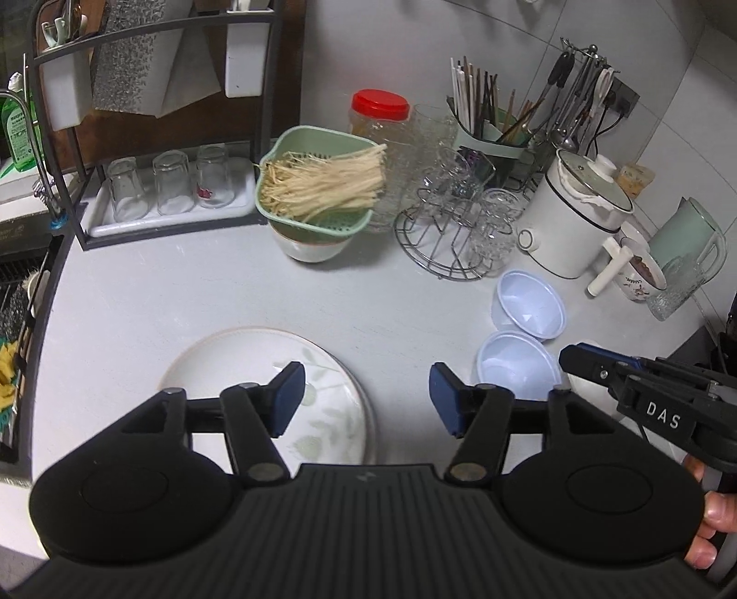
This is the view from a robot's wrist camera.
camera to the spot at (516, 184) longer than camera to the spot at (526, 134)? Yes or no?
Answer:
Yes
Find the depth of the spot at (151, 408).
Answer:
It's 79 millimetres away.
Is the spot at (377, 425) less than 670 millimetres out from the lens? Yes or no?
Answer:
Yes
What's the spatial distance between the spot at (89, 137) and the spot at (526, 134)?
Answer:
Just about 769 millimetres.
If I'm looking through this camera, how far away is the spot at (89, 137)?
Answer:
I'd estimate 341 millimetres.
